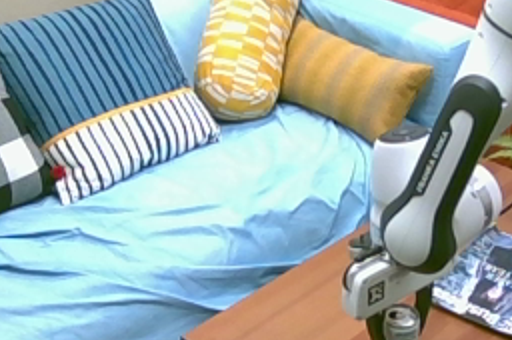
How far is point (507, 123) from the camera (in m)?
0.848
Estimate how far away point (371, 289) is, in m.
1.085
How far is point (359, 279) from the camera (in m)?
1.068
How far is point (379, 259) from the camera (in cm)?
109.2
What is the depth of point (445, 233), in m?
0.910
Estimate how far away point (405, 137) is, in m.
1.007
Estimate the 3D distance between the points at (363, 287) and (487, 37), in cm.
38.2
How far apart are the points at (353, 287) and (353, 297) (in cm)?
1.5
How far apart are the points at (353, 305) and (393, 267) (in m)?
0.076
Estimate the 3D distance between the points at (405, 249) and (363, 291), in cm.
15.7
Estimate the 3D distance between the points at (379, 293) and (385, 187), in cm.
15.8
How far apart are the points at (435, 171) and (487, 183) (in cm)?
13.1
